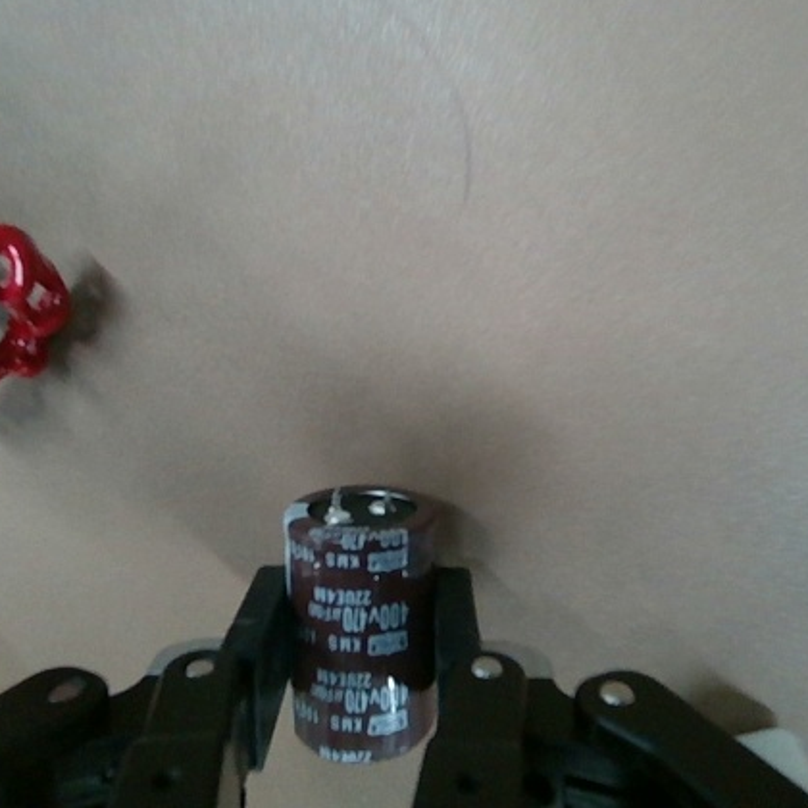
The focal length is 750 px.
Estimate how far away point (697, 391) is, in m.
0.151
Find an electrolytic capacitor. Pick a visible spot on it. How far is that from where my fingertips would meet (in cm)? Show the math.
Where the fingertips would meet: pixel (361, 636), depth ~ 16.4 cm
Electrolytic capacitor: pixel (358, 624), depth ~ 14.1 cm
Ahead = object depth - fingertip depth = 14.1 - 16.4 = -2.3 cm
Right of the fingertips ~ 0.1 cm
Down from the fingertips ~ -1.1 cm
Straight-line distance = sqrt(ahead**2 + right**2 + down**2) = sqrt((-2.3)**2 + 0.1**2 + (-1.1)**2) = 2.6 cm
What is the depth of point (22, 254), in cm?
14.8
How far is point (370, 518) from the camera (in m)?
0.147
